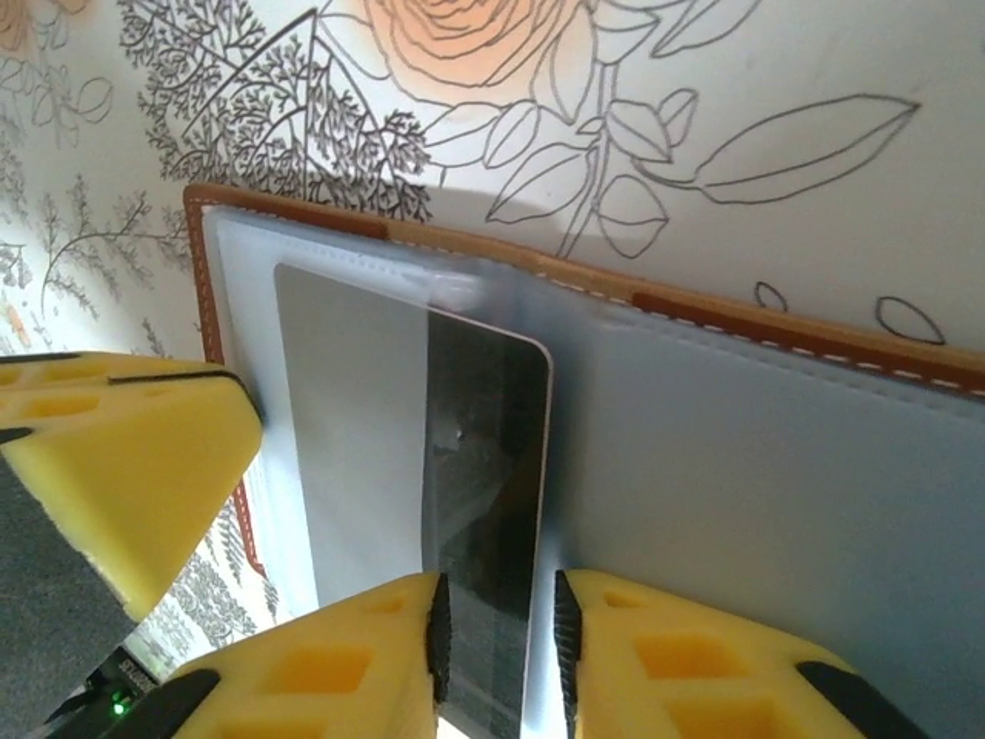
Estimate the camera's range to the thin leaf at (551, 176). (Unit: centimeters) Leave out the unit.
7.7
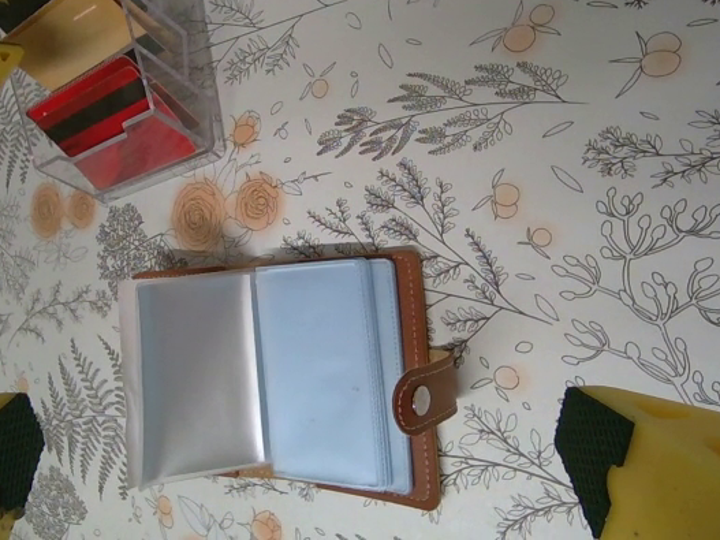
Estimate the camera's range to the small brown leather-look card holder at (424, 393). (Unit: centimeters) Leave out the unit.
18.1
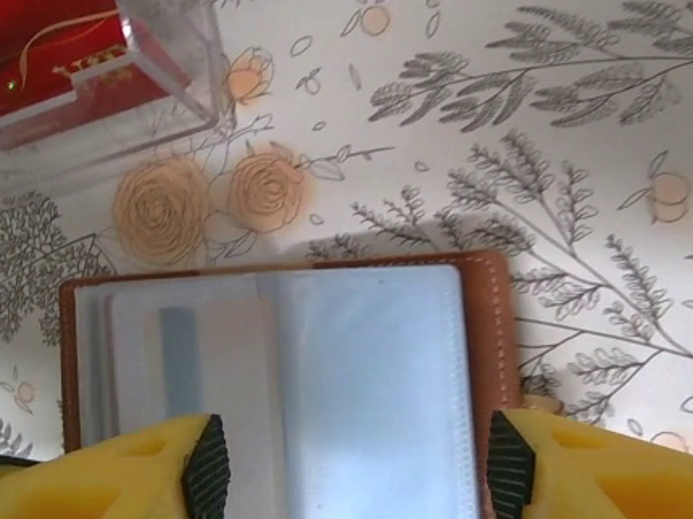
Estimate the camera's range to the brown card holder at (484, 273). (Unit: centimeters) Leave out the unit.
17.7
